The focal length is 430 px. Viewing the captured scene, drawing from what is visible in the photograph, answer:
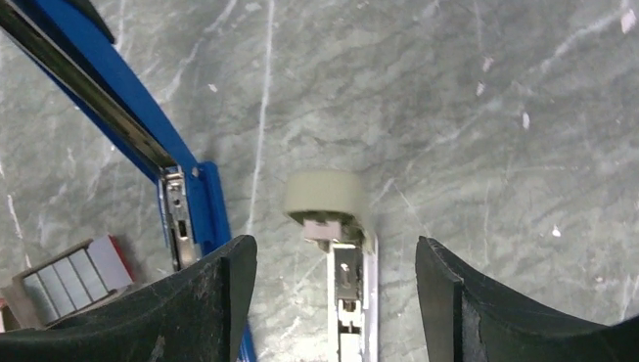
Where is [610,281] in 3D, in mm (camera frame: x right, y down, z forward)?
(169, 58, 231)

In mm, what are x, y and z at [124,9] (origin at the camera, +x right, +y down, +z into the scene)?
(-122, -108, 280)

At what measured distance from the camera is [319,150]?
26.0 centimetres

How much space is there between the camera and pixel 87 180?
0.957 ft

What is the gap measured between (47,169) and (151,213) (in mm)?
79

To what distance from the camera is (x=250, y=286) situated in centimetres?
14.8

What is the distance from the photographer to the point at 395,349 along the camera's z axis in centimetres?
25.8

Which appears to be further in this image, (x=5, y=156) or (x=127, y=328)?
(x=5, y=156)

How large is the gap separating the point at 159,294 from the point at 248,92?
188 mm

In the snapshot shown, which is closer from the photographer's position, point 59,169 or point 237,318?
point 237,318

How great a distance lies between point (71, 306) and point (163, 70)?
0.551 ft

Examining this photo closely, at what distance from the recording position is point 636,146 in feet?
0.740

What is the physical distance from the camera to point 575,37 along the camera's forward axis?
22.9 cm

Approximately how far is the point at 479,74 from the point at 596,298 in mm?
148

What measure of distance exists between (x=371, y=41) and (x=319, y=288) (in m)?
0.152

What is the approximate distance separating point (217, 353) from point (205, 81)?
19.9cm

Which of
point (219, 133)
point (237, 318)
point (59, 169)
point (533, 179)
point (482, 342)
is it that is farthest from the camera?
point (59, 169)

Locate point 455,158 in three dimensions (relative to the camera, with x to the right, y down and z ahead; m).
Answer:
(0.080, -0.014, 0.245)

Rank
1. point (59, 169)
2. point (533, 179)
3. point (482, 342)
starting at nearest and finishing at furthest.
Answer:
1. point (482, 342)
2. point (533, 179)
3. point (59, 169)

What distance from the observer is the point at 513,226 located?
0.241 metres

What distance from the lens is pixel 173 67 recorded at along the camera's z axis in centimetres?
27.6

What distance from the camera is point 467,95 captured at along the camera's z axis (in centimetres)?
24.2
